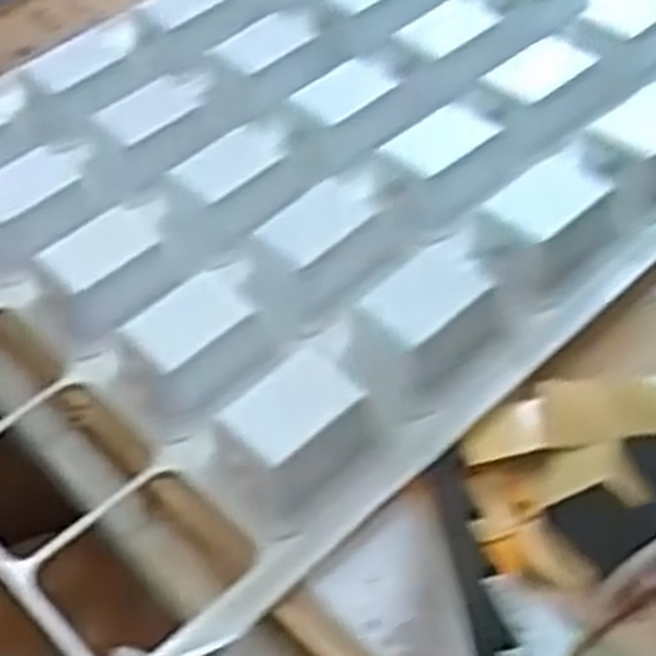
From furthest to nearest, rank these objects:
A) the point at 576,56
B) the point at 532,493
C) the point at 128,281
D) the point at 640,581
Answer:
the point at 576,56 > the point at 128,281 > the point at 532,493 > the point at 640,581

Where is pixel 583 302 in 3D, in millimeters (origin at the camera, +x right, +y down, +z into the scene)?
(119, -12, 520)

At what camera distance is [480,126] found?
587 millimetres

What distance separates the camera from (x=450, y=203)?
1.832 feet

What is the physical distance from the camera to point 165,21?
65.0cm

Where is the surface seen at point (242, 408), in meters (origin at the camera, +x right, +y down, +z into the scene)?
(-0.036, 0.034, 0.459)

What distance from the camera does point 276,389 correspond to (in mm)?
461

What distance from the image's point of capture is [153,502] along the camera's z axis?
0.468 metres

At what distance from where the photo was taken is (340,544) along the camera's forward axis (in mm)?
444

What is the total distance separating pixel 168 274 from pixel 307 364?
0.098 m

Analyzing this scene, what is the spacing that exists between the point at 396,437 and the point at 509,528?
0.062m

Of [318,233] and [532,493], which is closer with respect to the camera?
[532,493]

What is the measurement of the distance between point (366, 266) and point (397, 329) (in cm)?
6.1

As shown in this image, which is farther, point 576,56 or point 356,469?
point 576,56

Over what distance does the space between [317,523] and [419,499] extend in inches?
1.73

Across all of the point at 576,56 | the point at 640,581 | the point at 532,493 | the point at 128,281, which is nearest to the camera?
the point at 640,581

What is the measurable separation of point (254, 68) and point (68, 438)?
249 millimetres

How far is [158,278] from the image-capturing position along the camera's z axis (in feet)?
1.722

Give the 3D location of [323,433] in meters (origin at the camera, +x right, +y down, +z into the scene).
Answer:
(-0.002, 0.044, 0.456)

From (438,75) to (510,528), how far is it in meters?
0.283

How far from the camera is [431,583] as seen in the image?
43.4 cm

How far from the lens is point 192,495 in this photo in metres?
0.462

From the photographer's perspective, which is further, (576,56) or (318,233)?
(576,56)
